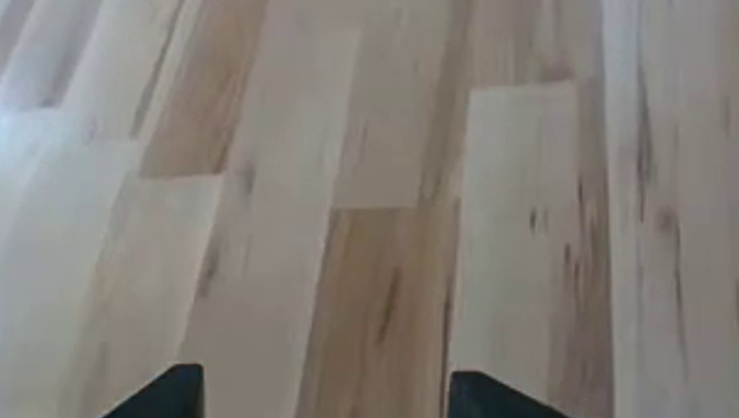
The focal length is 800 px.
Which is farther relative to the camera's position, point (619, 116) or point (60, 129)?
point (60, 129)

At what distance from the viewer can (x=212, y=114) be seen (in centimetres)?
32.1

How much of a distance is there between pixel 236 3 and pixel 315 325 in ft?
0.57

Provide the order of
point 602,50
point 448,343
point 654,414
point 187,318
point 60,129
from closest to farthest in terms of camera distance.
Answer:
point 654,414, point 448,343, point 187,318, point 602,50, point 60,129

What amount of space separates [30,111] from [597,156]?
244mm

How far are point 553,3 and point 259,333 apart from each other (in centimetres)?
16.3

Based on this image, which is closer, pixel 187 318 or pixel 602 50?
pixel 187 318

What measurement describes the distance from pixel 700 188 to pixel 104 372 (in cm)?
19.6

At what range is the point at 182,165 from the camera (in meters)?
0.31

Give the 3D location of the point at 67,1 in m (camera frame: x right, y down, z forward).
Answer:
(-0.154, -0.106, 0.397)

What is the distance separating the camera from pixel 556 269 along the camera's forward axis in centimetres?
24.4

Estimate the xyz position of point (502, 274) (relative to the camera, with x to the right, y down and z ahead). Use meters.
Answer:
(0.039, 0.020, 0.248)

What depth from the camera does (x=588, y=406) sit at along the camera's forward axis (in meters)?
0.22

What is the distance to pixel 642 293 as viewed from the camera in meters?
0.23

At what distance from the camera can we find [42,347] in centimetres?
27.0

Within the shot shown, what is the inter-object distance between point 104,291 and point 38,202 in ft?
0.21

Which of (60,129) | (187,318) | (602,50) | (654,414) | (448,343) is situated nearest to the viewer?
(654,414)

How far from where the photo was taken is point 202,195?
295mm

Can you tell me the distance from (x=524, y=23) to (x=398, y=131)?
0.06 m

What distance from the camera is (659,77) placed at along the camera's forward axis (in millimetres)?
278

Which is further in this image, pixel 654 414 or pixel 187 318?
pixel 187 318

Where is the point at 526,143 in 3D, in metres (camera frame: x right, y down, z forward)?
(0.050, -0.021, 0.274)

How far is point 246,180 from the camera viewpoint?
294 mm
